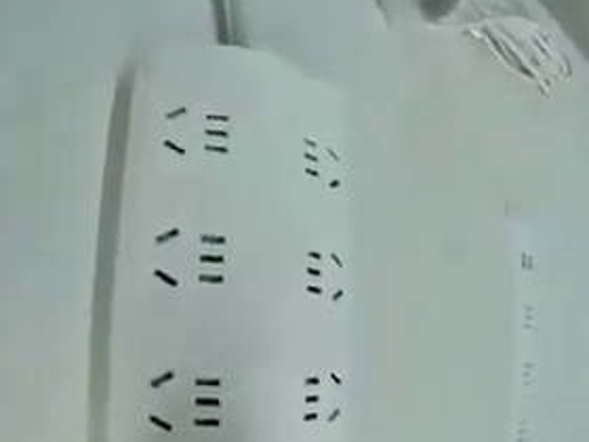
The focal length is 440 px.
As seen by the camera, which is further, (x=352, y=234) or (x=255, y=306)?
(x=352, y=234)

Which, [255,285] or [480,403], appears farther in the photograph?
[480,403]

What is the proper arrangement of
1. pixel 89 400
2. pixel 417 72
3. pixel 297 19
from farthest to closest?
pixel 417 72, pixel 297 19, pixel 89 400

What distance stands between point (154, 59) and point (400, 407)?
0.197m

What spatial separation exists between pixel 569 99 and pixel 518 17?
255mm

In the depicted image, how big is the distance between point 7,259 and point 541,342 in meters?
0.362

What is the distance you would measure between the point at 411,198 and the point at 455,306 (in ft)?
0.225

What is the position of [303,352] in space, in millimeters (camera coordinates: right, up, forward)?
(4, -45, 151)

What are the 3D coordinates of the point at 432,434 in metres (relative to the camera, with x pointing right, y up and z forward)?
(0.082, -0.114, 0.221)

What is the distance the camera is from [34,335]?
5.07 inches

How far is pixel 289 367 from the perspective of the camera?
0.475 ft

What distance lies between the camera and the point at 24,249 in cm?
13.4

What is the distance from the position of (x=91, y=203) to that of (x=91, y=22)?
0.286 feet

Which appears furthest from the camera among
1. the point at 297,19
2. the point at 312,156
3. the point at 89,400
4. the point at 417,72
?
the point at 417,72

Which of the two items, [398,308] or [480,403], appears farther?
[480,403]

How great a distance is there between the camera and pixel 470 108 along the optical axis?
1.048ft

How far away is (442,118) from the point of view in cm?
29.1

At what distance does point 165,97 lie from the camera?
15.3 cm

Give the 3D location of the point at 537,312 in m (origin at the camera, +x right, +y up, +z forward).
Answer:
(0.199, -0.062, 0.317)

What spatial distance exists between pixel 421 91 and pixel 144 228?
22.0cm

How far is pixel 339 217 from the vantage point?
0.181 meters

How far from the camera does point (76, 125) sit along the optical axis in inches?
6.14

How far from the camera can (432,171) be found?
26.8cm
